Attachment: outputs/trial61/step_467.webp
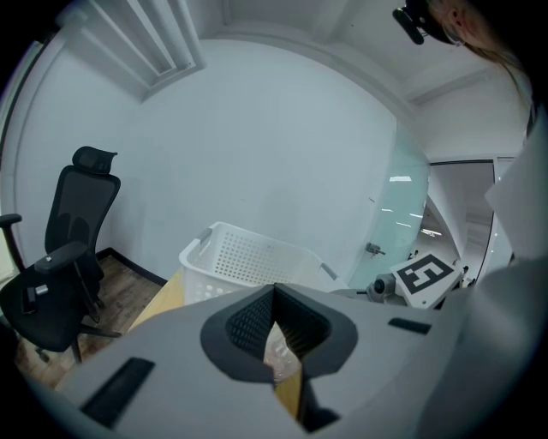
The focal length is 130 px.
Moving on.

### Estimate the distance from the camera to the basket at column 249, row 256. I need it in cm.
Roughly 43.5 centimetres.

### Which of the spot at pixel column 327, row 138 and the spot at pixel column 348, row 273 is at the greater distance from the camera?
The spot at pixel column 348, row 273.

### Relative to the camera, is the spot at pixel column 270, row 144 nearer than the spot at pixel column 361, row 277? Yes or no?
Yes.

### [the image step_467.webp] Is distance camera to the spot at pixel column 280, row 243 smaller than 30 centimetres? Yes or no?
No.

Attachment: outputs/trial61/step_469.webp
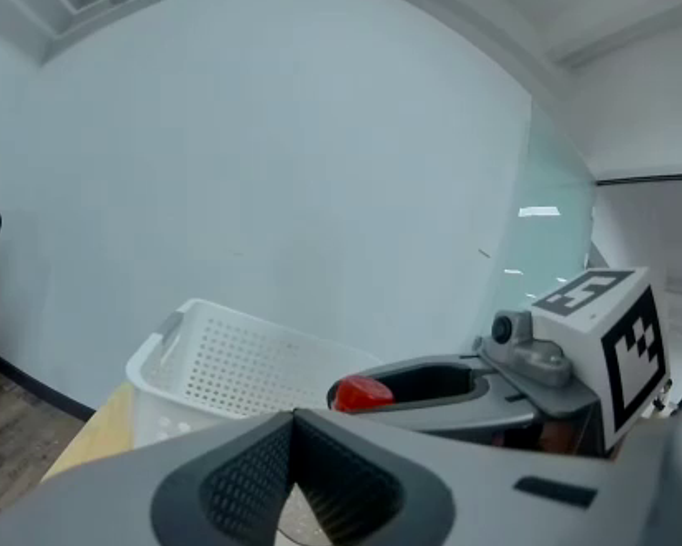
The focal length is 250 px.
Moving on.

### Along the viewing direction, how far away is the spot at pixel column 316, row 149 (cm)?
Roughly 90.8 centimetres.

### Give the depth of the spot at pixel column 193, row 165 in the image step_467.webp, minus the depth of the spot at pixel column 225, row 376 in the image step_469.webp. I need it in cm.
41.7 centimetres.

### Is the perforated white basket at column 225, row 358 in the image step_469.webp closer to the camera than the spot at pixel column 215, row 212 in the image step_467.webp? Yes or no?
Yes.

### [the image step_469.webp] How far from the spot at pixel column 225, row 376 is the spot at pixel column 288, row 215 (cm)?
Roughly 65.1 centimetres.

